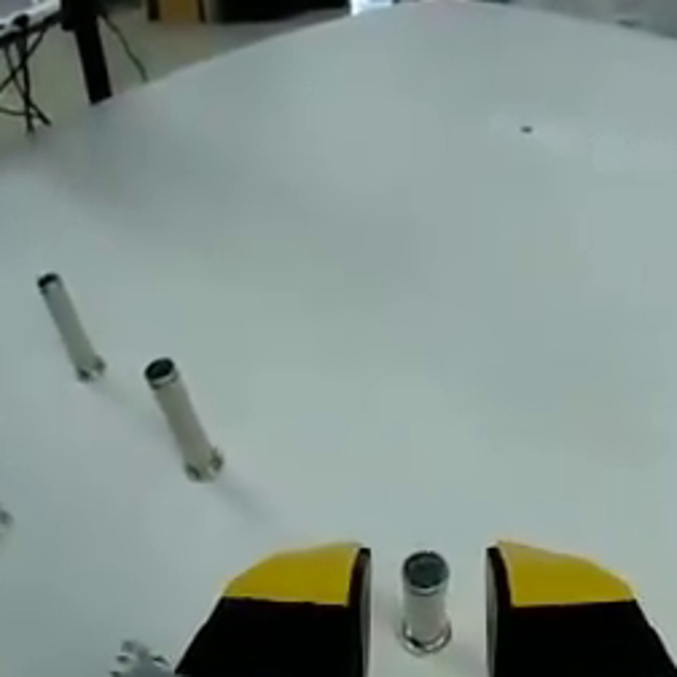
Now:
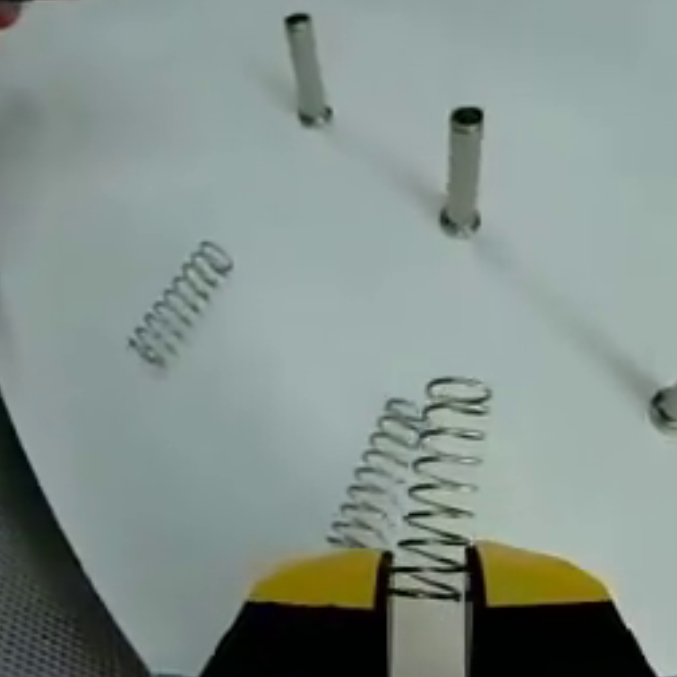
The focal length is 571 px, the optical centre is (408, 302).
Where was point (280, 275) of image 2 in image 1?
[47, 522]
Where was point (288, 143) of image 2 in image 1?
[65, 393]
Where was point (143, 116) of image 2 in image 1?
out of view
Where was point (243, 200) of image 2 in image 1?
[23, 450]
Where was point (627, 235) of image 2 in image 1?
[378, 451]
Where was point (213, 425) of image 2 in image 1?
out of view
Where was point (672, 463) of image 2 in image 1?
out of view
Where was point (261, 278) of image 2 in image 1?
[32, 524]
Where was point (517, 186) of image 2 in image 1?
[265, 418]
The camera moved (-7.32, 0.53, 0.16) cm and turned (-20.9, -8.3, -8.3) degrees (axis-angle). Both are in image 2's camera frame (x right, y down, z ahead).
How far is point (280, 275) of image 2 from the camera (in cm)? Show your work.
Match in image 1: (47, 522)
Lens distortion: too large to triangulate
Depth ≈ 21.9 cm
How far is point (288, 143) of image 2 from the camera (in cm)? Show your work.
Match in image 1: (65, 393)
Lens distortion: too large to triangulate
Depth ≈ 25.7 cm
